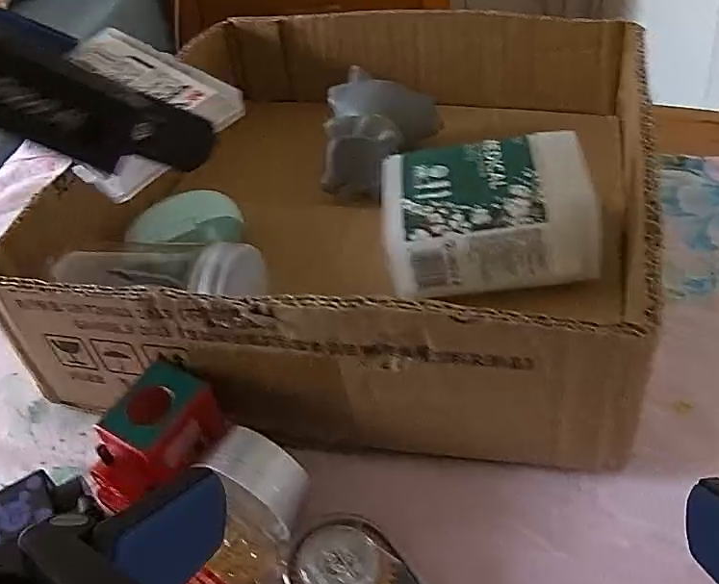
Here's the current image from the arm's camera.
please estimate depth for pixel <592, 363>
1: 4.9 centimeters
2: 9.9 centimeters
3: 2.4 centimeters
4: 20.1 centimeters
4: 20.1 centimeters
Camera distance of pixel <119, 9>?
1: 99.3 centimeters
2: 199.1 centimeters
1: 99.3 centimeters
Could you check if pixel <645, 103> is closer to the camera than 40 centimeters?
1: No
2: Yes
2: Yes
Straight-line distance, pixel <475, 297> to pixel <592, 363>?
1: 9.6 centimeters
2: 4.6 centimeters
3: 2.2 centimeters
1: 9.6 centimeters
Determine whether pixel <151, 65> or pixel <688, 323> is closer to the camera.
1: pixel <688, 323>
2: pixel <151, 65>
2: pixel <151, 65>
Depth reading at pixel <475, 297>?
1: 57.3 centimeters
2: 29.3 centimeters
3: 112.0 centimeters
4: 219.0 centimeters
2: 29.3 centimeters
